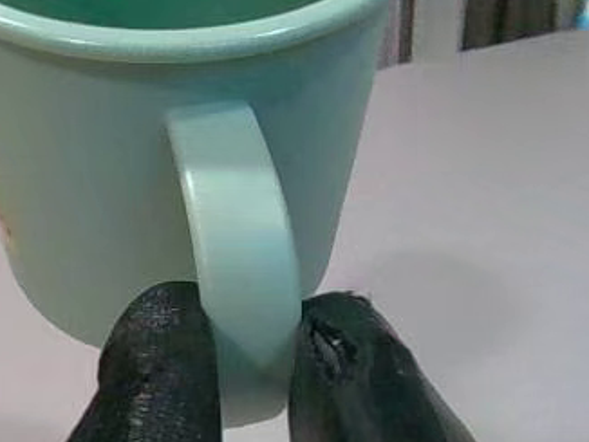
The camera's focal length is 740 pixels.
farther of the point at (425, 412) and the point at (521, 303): point at (521, 303)
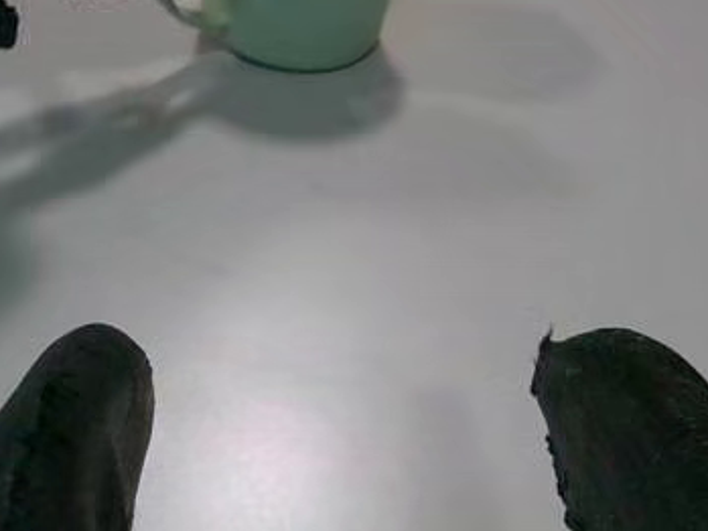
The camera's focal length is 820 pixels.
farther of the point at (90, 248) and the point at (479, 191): point at (479, 191)
